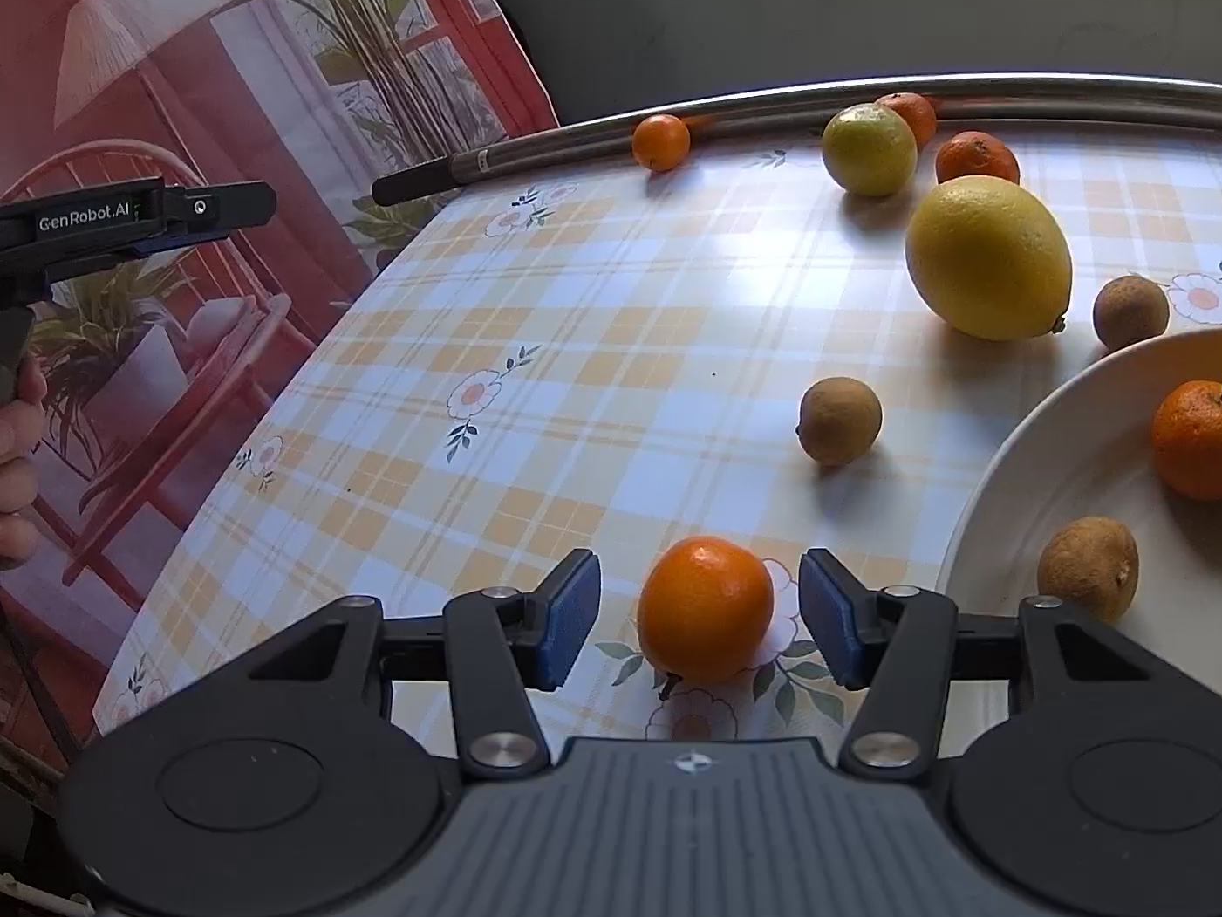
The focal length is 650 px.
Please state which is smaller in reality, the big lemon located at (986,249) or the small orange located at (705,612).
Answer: small orange
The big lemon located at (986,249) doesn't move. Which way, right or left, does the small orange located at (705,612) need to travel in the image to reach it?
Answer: right
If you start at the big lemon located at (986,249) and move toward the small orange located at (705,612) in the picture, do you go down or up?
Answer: down
